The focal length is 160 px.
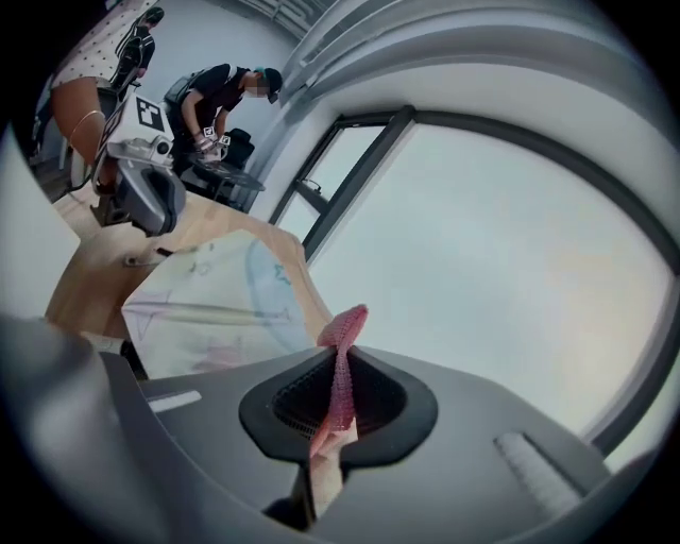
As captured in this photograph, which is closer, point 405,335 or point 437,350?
point 437,350

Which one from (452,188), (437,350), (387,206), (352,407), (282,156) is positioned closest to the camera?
(352,407)

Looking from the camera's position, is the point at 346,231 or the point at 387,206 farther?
the point at 346,231

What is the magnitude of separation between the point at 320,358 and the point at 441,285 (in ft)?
2.022

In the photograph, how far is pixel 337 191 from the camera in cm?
98.0

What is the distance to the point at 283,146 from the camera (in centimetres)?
143.5

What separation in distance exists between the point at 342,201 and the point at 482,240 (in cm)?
77.8

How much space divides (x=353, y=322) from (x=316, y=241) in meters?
0.996

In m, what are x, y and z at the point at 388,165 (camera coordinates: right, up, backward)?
(0.285, 0.632, -0.868)

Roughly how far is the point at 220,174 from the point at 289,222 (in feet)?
2.501

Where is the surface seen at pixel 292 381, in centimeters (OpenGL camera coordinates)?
(-2.2, -5.2, -6.2)

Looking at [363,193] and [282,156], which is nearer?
[363,193]

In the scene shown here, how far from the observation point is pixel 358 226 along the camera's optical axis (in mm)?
930

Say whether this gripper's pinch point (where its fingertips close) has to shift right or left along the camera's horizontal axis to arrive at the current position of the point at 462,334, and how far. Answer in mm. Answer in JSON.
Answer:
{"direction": "right", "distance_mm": 435}

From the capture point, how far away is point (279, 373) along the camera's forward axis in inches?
2.64

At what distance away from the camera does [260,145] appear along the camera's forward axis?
1.645m

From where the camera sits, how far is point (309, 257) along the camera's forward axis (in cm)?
112.6

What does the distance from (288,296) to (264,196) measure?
178.8cm

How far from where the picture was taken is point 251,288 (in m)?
0.184

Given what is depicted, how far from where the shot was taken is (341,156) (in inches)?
47.66

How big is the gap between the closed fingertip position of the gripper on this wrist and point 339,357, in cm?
1.2

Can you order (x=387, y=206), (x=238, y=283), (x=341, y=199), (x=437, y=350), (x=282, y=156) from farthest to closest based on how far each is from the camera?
(x=282, y=156)
(x=341, y=199)
(x=387, y=206)
(x=437, y=350)
(x=238, y=283)

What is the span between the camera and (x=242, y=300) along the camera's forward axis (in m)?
0.167

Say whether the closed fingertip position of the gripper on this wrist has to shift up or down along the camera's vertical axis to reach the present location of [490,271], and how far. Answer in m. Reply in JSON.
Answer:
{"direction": "up", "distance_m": 0.039}

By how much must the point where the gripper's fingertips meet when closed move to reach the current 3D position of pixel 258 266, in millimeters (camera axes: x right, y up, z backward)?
(-112, 55, -106)

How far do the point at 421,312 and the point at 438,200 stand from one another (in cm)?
50.1

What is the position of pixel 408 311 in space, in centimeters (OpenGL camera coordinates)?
(27.7, -18.5, -62.6)
